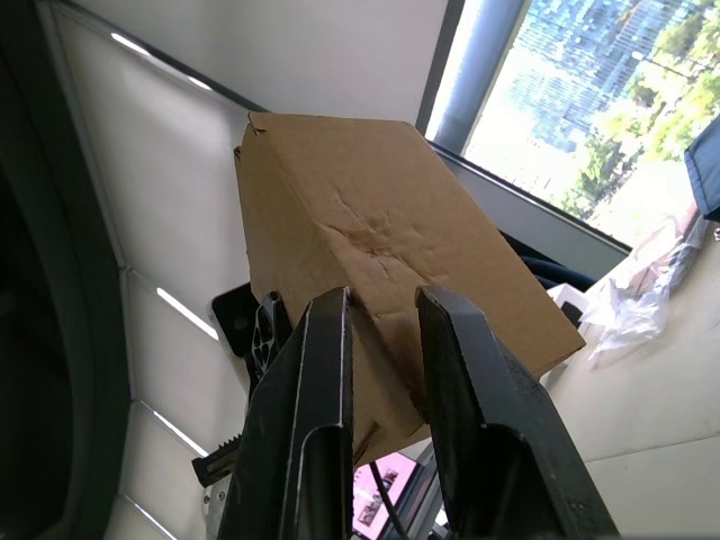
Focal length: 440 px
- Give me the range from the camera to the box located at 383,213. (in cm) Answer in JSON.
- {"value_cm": 12.8}
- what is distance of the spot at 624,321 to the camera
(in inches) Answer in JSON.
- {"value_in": 20.2}
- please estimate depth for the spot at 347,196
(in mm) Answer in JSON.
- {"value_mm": 126}
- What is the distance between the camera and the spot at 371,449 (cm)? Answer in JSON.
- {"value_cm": 11.1}
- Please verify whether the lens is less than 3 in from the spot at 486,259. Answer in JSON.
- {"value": false}
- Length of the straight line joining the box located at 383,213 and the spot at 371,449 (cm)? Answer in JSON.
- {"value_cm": 6.3}
